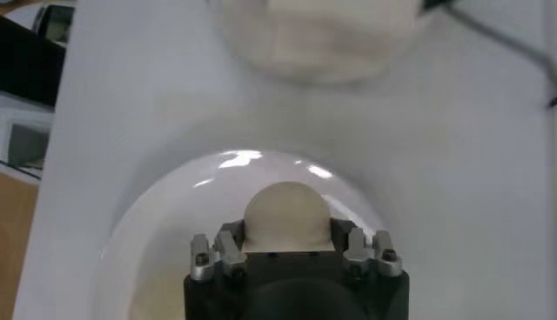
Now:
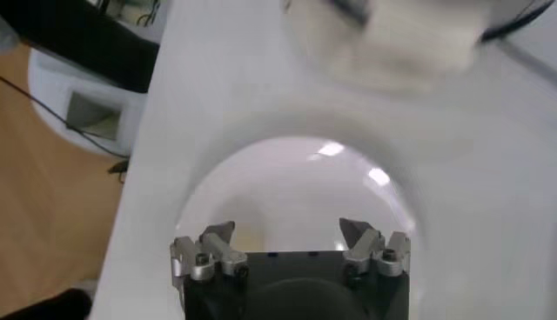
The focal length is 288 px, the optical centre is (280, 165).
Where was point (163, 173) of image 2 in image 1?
[81, 210]
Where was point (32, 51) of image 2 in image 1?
out of view
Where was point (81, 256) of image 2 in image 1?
hidden
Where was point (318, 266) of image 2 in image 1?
on the gripper
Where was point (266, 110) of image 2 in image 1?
[198, 121]
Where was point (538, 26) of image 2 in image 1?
out of view
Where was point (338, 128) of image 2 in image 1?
[283, 133]
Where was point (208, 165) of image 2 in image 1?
[135, 194]
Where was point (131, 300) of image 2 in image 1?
out of view
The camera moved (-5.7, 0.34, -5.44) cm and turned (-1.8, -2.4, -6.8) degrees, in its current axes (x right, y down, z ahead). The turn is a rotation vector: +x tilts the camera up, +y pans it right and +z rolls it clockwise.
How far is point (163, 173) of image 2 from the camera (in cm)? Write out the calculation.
In image 1: (81, 210)
Lens distortion: small
Without the rotation = (81, 210) rotated by (1.8, 2.4, 6.8) degrees = (96, 177)
Disparity in x = 96 - 163 = -67 px
Pixels from centre = 96 - 280 = -184 px
Depth = (focal length * move right - pixels from centre * move ahead) / disparity = (288 * (-5.7) - (-184) * (-5.44)) / (-67) = (-1641.6 - 1000.96) / (-67) = -2642.56 / (-67) = 39.4 cm
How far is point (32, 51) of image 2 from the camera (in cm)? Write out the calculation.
In image 1: out of view, so can't triangulate
Estimated depth ≈ 91.3 cm
